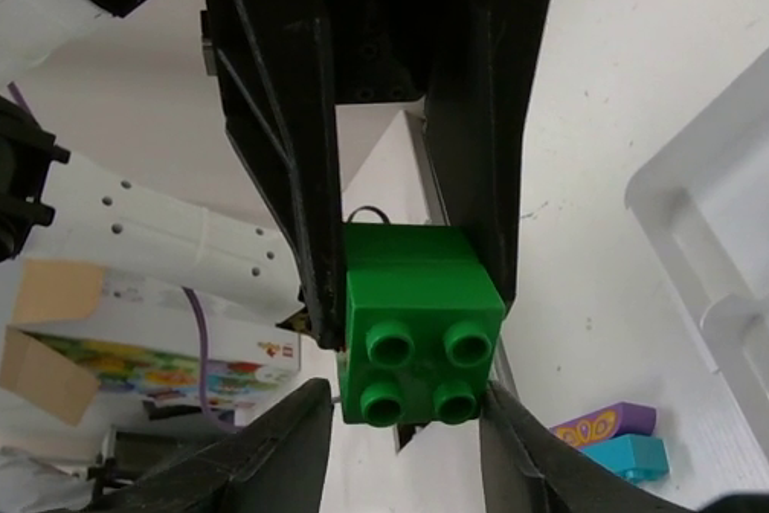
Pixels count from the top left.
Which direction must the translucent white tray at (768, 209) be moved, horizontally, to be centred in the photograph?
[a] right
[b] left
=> b
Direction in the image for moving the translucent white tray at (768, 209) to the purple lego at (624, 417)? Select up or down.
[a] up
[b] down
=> b
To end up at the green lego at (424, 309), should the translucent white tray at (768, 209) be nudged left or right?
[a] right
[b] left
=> b
